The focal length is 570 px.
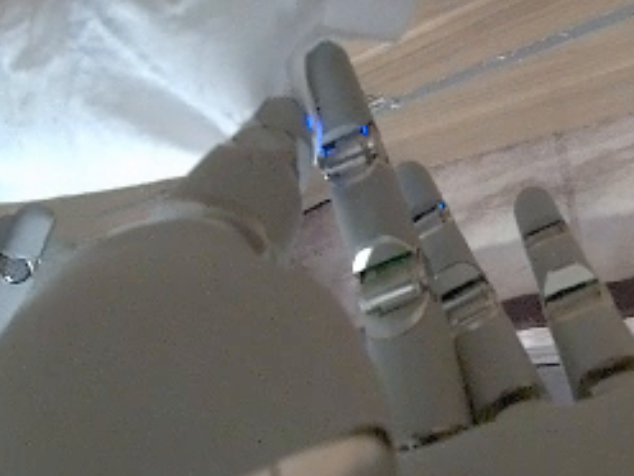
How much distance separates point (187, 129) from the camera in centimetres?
16.5

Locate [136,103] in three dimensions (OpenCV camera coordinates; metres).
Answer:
(-0.046, -0.033, 0.166)

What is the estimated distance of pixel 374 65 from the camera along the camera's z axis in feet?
0.95

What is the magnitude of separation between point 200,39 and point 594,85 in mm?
324

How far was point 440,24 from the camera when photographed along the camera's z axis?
0.817 ft

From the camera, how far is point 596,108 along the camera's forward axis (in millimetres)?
456

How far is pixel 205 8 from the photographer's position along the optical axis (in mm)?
153

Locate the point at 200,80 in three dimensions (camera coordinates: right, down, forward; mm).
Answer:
(-28, -37, 157)

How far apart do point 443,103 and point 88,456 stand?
36.4 centimetres

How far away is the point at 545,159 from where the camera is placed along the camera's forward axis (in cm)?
55.5

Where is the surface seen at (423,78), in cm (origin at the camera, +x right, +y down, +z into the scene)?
(6.2, -8.3, 32.0)

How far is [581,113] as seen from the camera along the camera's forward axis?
470 mm

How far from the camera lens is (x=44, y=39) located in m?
0.17

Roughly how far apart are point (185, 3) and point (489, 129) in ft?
1.25

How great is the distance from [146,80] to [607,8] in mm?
206

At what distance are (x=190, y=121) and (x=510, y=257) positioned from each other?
0.49 meters

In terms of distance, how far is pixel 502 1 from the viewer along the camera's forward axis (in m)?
0.23
